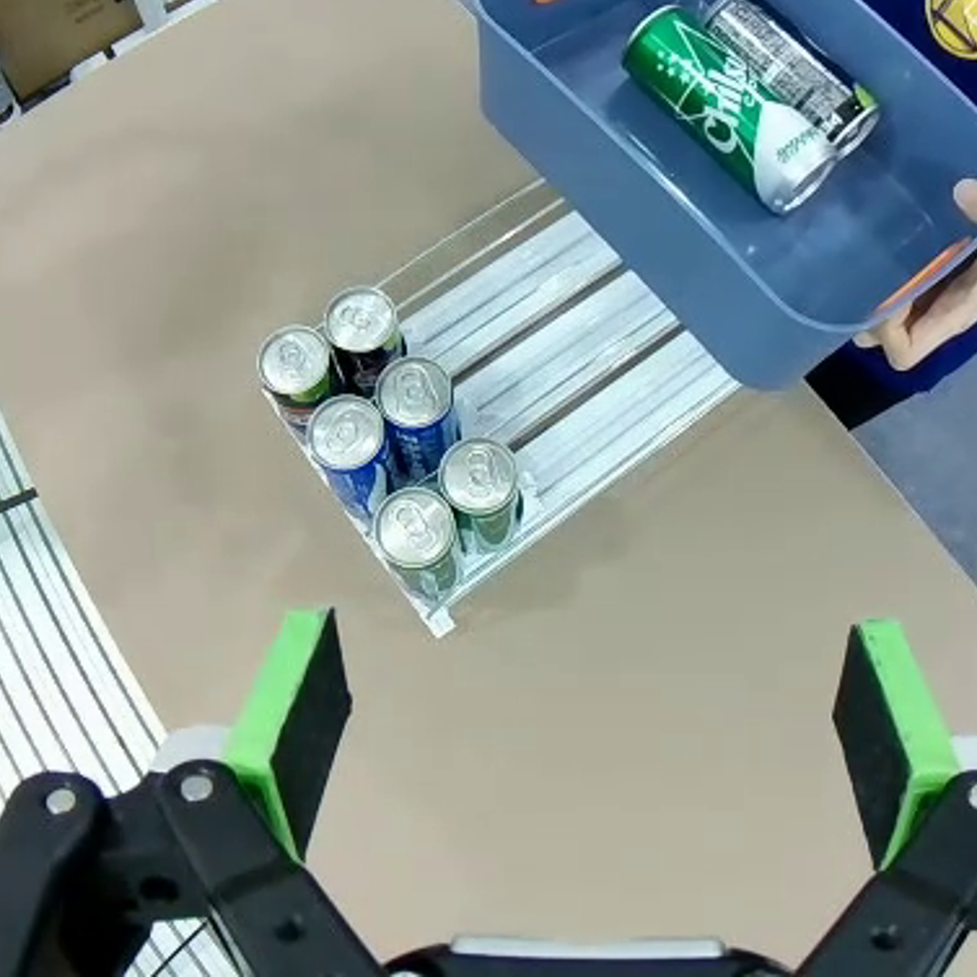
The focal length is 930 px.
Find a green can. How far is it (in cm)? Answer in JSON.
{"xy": [781, 159], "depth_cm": 48.3}
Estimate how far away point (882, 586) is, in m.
0.721
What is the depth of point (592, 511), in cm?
73.0
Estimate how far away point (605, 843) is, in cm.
63.6
